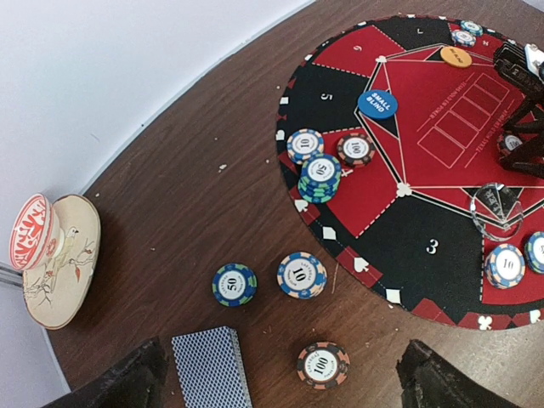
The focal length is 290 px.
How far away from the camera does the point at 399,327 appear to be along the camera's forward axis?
0.726ft

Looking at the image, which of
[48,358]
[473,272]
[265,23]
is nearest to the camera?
[473,272]

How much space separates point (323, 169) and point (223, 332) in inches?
7.18

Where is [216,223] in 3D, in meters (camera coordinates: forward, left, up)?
(0.304, 0.069, -0.012)

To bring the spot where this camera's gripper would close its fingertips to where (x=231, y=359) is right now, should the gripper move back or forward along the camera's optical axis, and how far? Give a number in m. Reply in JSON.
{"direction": "forward", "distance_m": 0.134}

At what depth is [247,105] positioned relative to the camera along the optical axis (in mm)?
365

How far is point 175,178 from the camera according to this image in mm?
345

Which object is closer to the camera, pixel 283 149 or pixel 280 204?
pixel 280 204

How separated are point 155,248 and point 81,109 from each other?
243 mm

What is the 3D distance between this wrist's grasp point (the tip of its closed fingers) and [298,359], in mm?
138

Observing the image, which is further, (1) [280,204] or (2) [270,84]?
(2) [270,84]

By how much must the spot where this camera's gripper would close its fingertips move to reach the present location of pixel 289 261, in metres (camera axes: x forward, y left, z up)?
(0.159, -0.007, 0.010)

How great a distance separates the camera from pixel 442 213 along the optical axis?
0.248 meters

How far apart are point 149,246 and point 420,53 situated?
0.449 metres

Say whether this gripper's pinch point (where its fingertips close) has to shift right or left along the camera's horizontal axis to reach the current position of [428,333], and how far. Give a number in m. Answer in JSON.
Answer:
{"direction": "right", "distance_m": 0.129}

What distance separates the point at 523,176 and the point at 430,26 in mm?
293

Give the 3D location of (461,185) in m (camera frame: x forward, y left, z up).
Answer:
(0.254, -0.187, 0.028)

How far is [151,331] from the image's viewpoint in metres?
0.270

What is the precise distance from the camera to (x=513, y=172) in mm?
243

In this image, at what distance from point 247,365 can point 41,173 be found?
1.340ft

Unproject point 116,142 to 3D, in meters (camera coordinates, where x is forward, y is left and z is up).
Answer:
(0.408, 0.269, 0.115)

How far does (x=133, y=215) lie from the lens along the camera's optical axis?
13.33 inches

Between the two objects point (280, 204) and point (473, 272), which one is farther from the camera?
point (280, 204)

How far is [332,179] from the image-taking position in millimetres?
275

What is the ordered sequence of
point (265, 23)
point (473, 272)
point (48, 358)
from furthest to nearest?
point (265, 23), point (48, 358), point (473, 272)

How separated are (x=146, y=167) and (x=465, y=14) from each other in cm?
60.7

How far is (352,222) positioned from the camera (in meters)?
0.267
